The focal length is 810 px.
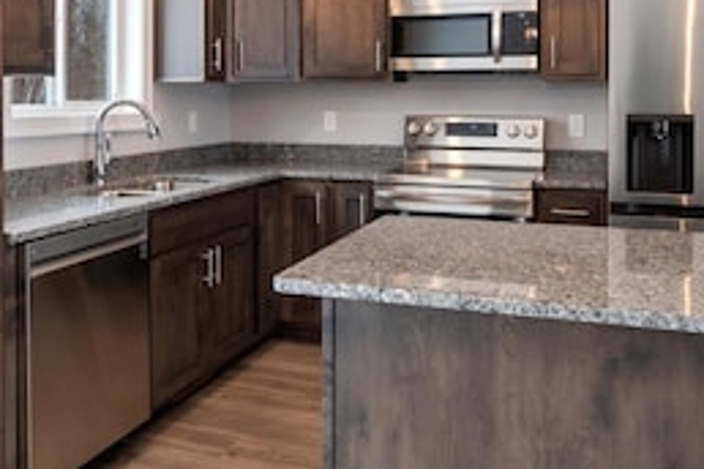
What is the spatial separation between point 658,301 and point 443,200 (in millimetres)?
2223

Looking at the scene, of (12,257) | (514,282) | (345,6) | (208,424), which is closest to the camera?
(514,282)

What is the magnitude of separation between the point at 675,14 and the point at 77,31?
2571mm

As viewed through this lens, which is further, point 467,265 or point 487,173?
point 487,173

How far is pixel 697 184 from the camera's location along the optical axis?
324 centimetres

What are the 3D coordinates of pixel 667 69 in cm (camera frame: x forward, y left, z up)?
(321, -128, 68)

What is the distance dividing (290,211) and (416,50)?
1.03 m

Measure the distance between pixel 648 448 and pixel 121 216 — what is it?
179cm

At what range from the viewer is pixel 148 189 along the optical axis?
3419 millimetres

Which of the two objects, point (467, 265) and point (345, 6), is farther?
point (345, 6)

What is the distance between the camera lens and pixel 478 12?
3878 millimetres

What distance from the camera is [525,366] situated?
6.19ft

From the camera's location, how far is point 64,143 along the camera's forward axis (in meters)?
3.38

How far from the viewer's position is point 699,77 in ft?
10.4

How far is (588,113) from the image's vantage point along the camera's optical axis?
13.7ft

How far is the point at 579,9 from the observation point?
12.2ft

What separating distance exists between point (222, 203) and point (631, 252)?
2.02 meters

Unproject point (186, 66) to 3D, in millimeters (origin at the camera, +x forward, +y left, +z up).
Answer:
(3940, 821, 844)

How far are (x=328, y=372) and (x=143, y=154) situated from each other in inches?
88.4

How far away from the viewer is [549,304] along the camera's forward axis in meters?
1.57

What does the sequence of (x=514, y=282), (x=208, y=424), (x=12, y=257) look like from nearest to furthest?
(x=514, y=282)
(x=12, y=257)
(x=208, y=424)

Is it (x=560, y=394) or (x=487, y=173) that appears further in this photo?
(x=487, y=173)

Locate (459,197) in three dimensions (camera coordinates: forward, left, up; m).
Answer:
(3.74, -0.50, 0.19)
